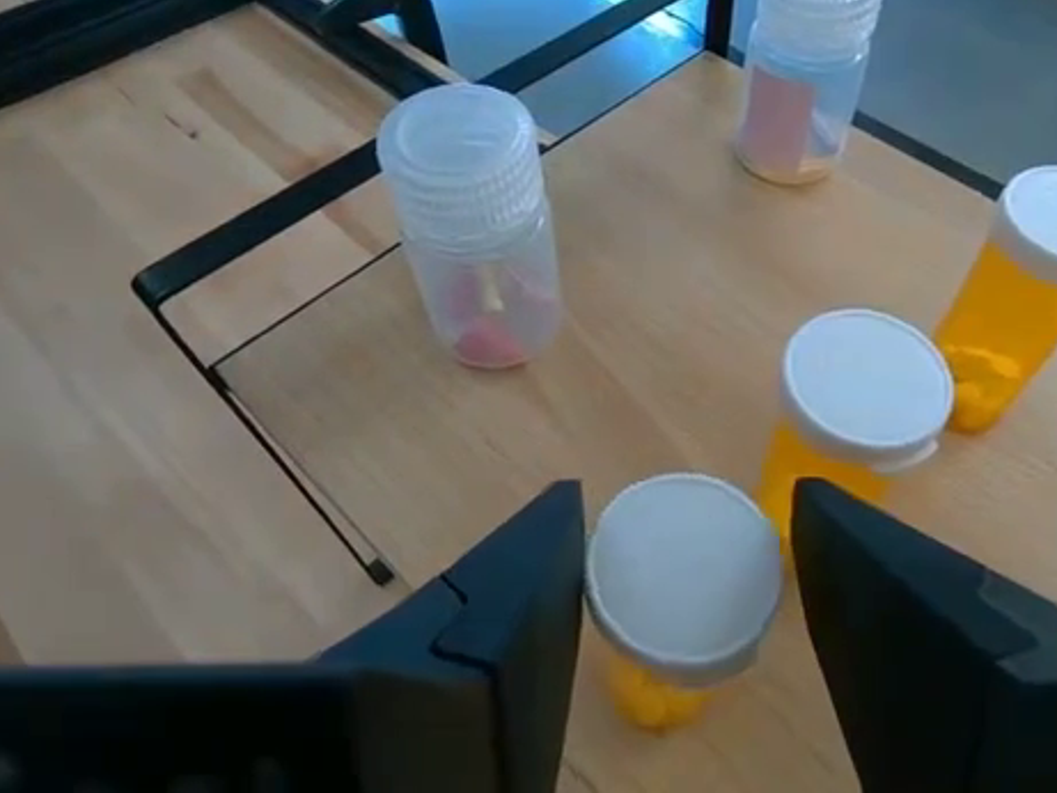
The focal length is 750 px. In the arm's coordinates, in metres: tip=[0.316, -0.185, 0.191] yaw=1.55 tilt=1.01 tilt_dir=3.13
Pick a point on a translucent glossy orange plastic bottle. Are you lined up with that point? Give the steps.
Translucent glossy orange plastic bottle: at (867, 379)
Spot straight below the gripper: (702, 507)
Gap right in the picture ≈ 0.026 m
Gap up in the picture ≈ 0.018 m
Picture right, in the arm's axes = (cos(yaw), sin(yaw)) = (cos(1.55), sin(1.55)) = (0.021, 1.000)
Picture up, in the arm's axes = (-sin(yaw), cos(yaw)) = (-1.000, 0.021)
Move = gap right * picture right + gap up * picture up = 0.026 * (0.021, 1.000) + 0.018 * (-1.000, 0.021) = (-0.017, 0.026) m
Goal = tip + move = (0.316, -0.185) + (-0.017, 0.026) = (0.299, -0.159) m
Distance to move = sqrt((-0.017)^2 + 0.026^2) = 0.031 m
Lined up (within 0.02 m)? 0.031 >= 0.02, so no
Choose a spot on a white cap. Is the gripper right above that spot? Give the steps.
White cap: at (684, 574)
Spot straight below the gripper: (702, 507)
Gap right in the picture ≈ -0.004 m
Gap up in the picture ≈ -0.014 m
Picture right, in the arm's axes = (cos(yaw), sin(yaw)) = (cos(1.55), sin(1.55)) = (0.021, 1.000)
Picture up, in the arm's axes = (-sin(yaw), cos(yaw)) = (-1.000, 0.021)
Move = gap right * picture right + gap up * picture up = -0.004 * (0.021, 1.000) + (-0.014) * (-1.000, 0.021) = (0.014, -0.004) m
Goal = tip + move = (0.316, -0.185) + (0.014, -0.004) = (0.330, -0.189) m
Distance to move = sqrt(0.014^2 + (-0.004)^2) = 0.015 m
Lined up (within 0.02 m)? 0.015 < 0.02, so yes
